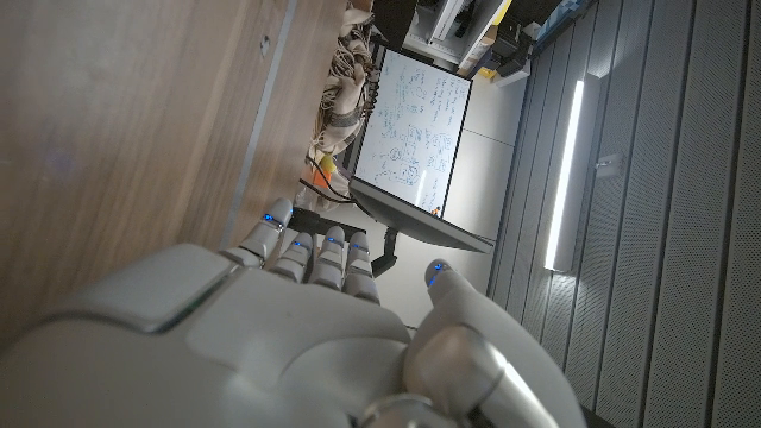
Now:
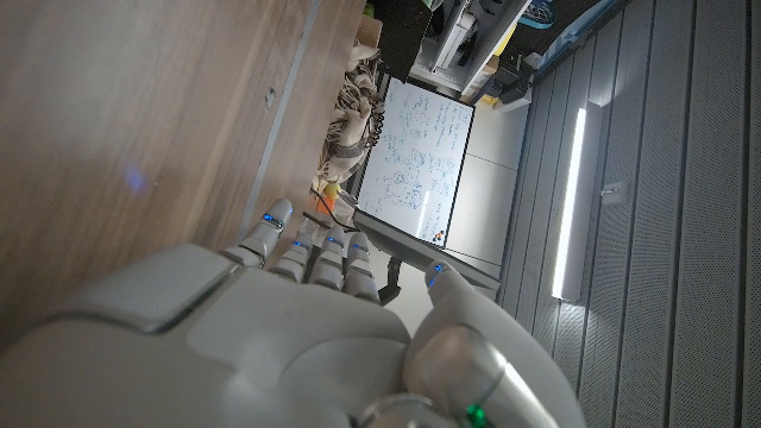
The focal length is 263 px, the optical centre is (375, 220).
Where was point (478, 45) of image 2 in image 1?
[476, 15]
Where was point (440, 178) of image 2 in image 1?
[437, 155]
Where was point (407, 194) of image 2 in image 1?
[403, 170]
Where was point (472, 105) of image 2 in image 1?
[470, 78]
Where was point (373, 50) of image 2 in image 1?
[367, 14]
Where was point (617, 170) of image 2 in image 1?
[612, 143]
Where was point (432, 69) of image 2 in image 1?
[428, 41]
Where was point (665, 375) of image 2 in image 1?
[647, 337]
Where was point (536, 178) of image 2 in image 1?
[533, 154]
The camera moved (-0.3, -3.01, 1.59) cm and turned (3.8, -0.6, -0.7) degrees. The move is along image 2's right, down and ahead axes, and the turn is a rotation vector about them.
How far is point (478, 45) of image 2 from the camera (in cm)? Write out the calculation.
Match in image 1: (476, 15)
Lens distortion: small, but non-square pixels can throw off triangulation
Depth ≈ 210.2 cm
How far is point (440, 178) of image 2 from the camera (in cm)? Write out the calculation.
Match in image 1: (437, 155)
Lens distortion: small
Corrected for the turn = (437, 155) rotated by (-3.8, 0.6, 0.7) degrees = (440, 174)
Disparity in y = 174 - 178 = -4 px, too small to triangulate
Depth ≈ 216.8 cm
